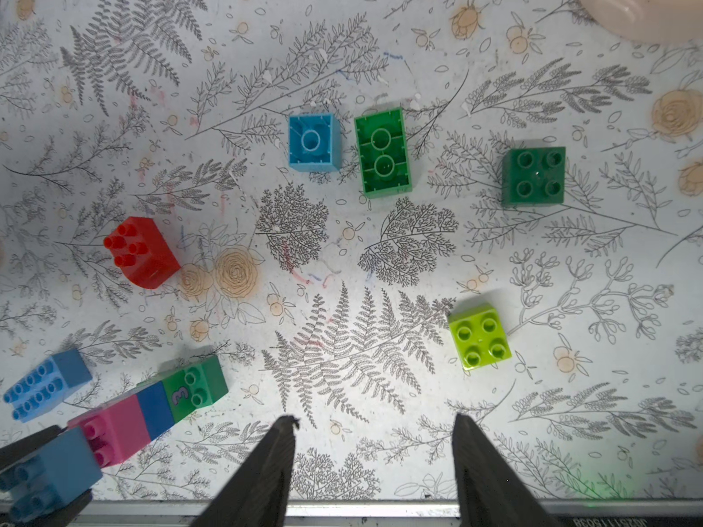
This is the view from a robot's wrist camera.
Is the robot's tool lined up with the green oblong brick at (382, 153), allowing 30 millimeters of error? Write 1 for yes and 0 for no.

0

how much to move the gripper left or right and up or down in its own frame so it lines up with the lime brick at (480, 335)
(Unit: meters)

Right by 0.068 meters, down by 0.036 meters.

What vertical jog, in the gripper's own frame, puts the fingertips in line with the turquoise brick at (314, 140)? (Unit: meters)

Up by 0.067 meters.

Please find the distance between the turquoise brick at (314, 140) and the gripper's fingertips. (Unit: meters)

0.175 meters.

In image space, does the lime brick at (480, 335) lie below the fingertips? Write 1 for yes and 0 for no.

0.

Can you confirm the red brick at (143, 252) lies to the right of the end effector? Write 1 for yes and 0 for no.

0

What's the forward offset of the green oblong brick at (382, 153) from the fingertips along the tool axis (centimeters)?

14.3 centimeters.

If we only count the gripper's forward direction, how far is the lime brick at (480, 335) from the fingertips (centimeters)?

9.0 centimeters.

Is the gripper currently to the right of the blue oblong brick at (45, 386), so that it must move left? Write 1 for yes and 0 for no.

1

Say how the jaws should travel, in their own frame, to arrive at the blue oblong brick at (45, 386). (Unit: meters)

Left by 0.285 meters, down by 0.115 meters, forward by 0.120 meters.

